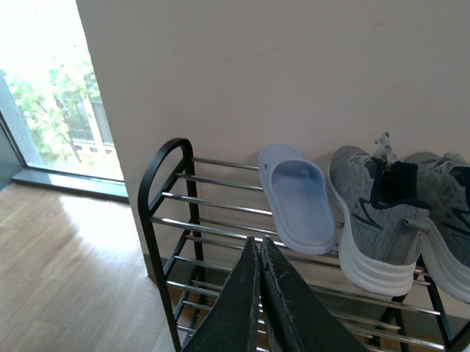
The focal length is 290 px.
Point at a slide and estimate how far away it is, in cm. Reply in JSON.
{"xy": [297, 193], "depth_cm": 44.0}
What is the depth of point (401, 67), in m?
0.426
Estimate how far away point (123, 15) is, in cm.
46.8
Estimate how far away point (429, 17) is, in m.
0.386
